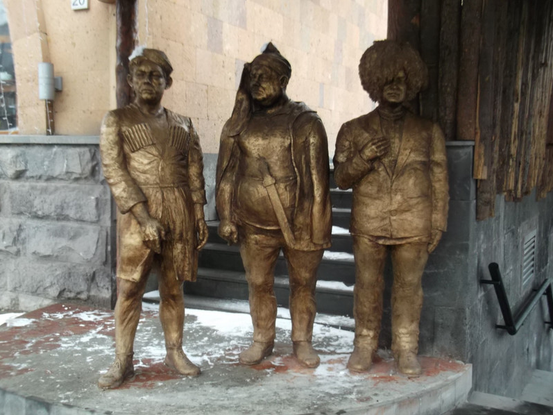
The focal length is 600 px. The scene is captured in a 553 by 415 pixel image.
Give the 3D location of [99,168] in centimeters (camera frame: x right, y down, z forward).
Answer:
(-161, -35, 548)

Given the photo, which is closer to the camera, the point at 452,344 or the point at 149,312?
the point at 452,344

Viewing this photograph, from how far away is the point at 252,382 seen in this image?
3693mm

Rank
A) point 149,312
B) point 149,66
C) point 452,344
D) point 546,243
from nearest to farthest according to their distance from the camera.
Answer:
point 149,66
point 452,344
point 149,312
point 546,243

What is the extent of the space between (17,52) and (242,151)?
3255 mm

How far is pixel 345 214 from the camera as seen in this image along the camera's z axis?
591cm

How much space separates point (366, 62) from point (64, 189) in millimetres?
3257

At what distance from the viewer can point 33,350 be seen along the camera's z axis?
4325 mm

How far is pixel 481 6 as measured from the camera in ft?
13.0

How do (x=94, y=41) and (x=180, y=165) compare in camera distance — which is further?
(x=94, y=41)

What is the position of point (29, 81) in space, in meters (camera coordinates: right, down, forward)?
(-2.40, -1.22, 5.86)

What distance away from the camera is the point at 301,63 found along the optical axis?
844 centimetres

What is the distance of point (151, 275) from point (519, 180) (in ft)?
11.8

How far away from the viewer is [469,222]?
4066mm

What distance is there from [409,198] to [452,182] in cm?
51

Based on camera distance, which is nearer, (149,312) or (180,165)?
(180,165)

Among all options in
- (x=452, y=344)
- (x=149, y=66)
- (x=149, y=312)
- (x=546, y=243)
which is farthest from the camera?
(x=546, y=243)

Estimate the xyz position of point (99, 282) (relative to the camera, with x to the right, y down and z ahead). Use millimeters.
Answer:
(-1649, 702, 5630)

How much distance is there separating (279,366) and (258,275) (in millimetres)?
614

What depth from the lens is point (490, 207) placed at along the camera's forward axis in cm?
419

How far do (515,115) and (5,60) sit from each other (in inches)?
189

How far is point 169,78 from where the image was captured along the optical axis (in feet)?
12.0

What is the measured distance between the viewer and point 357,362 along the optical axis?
3924 mm
